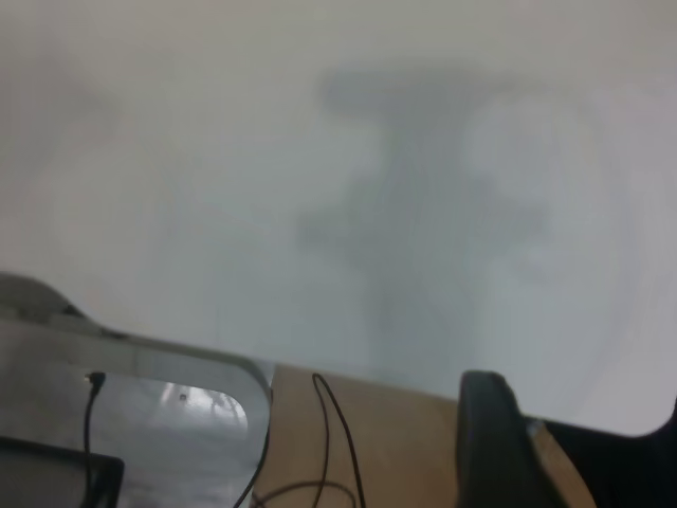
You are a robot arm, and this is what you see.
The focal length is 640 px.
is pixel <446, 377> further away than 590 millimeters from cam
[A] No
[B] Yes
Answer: A
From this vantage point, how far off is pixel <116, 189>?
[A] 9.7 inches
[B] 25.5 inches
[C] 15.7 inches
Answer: C
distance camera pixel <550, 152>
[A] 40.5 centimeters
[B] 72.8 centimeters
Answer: A
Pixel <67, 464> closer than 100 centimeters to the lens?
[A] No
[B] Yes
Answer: B
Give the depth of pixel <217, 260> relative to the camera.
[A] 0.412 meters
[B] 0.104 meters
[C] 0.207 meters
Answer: A
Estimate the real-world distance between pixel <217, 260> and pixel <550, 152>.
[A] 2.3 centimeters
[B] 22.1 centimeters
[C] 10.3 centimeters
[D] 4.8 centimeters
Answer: B
